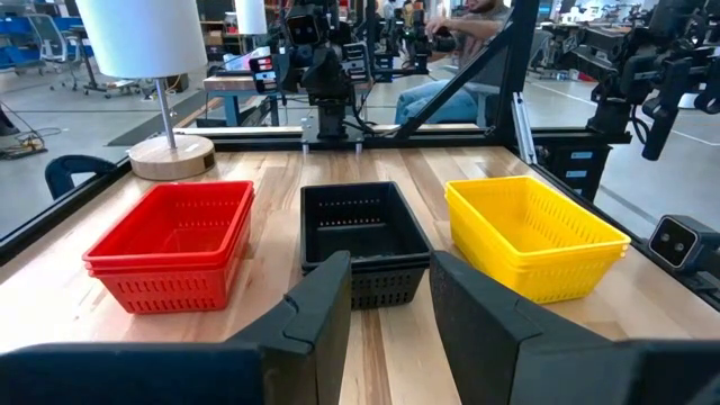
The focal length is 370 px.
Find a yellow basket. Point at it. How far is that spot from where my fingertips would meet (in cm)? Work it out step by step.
Where the fingertips would meet: pixel (396, 269), depth: about 11.0 cm
Yellow basket: pixel (560, 251), depth: about 30.9 cm
Forward = object depth - fingertip depth = 30.9 - 11.0 = 19.9 cm
Right of the fingertips: about 15.9 cm
Down from the fingertips: about 2.0 cm
Straight-line distance = sqrt(forward^2 + right^2 + down^2) = sqrt(19.9^2 + 15.9^2 + 2.0^2) = 25.6 cm
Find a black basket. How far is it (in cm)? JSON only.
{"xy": [358, 219], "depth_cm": 47.8}
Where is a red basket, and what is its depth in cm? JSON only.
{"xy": [163, 260], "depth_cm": 30.5}
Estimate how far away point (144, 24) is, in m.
0.514
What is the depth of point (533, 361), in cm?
5.5
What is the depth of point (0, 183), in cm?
245.0
